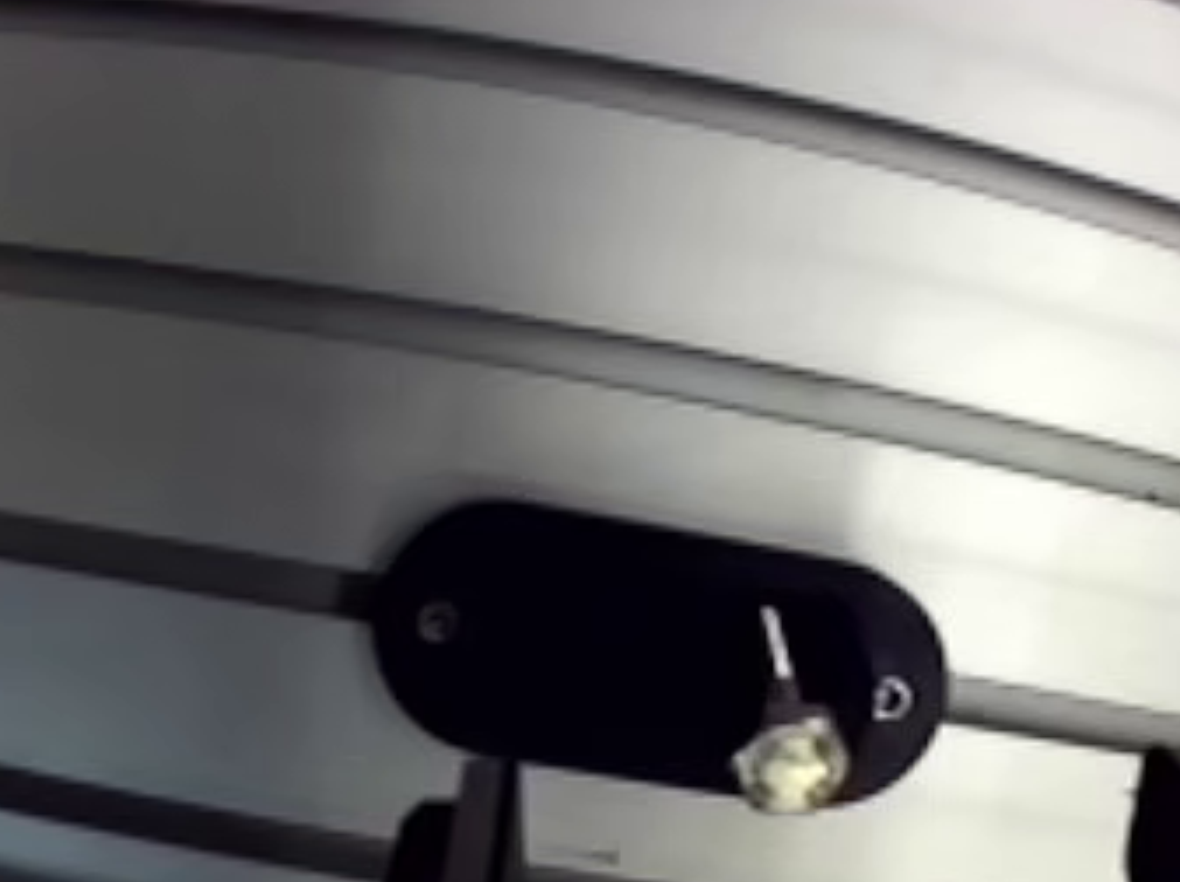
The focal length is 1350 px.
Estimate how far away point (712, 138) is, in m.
0.228
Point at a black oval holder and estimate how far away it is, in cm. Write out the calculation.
Pixel: (554, 638)
Edge pixels: (358, 603), (947, 711)
Size in the image = sqrt((947 - 358)^2 + (711 - 603)^2) = 599 px
Real size ≈ 10.8 cm
Distance from the camera = focal length * real size / size in the image = 1350 * 10.8 / 599 = 24.3 cm
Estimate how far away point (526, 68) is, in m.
0.229
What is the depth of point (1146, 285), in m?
0.237
